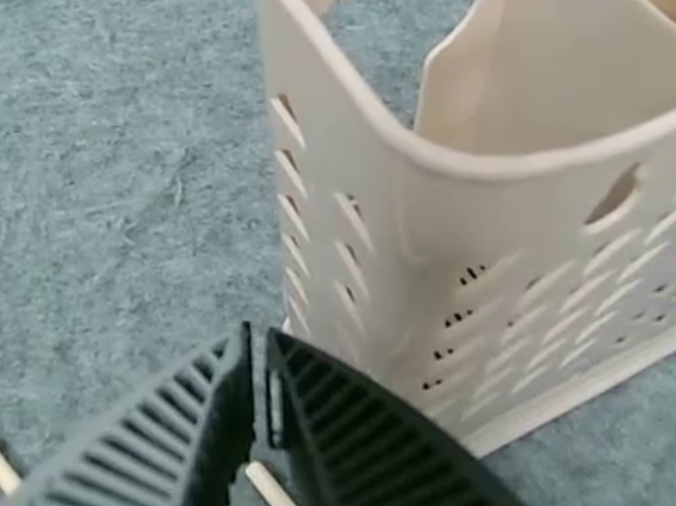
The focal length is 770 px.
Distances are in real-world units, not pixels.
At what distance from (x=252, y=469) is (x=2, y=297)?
108 mm

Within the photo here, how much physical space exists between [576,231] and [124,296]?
0.177 metres

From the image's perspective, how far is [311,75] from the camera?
115 millimetres

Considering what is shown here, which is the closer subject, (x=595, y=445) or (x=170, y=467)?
(x=170, y=467)

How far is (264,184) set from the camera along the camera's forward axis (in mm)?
288

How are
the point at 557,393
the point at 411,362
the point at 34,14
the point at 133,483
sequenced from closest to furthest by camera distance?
the point at 133,483, the point at 411,362, the point at 557,393, the point at 34,14

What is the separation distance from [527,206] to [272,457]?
5.73 inches

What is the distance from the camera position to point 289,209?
17.1cm

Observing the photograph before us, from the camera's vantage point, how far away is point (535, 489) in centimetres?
22.6

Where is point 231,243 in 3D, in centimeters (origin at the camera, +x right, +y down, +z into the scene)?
(-3.8, -0.3, 27.3)

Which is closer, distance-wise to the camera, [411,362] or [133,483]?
[133,483]

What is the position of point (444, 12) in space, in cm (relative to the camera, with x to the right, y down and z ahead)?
(4.7, -10.5, 33.2)

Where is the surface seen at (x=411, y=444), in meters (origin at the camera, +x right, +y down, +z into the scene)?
(0.009, 0.024, 0.097)

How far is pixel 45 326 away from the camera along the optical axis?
0.256 m

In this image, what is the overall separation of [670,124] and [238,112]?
0.718 ft

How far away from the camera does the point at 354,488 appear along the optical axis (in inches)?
3.57

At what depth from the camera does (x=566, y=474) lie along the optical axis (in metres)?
0.228

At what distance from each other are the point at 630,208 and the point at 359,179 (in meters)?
0.048

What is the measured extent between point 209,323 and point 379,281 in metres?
0.130

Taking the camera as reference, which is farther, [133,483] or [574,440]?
[574,440]

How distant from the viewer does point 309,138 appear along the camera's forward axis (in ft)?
0.430

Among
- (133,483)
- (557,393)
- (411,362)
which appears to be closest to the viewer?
(133,483)

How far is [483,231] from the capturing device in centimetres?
11.2
